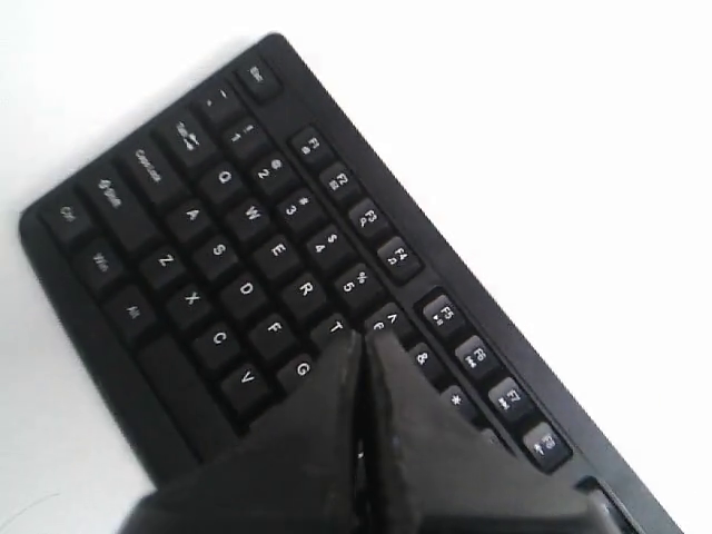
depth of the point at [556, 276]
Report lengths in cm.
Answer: 23.3cm.
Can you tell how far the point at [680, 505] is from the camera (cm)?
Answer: 21.5cm.
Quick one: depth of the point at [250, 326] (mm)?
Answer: 213mm.
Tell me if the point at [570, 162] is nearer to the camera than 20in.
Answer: Yes.
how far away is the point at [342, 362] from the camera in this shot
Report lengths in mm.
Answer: 98mm.
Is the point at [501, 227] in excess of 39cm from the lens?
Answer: No.
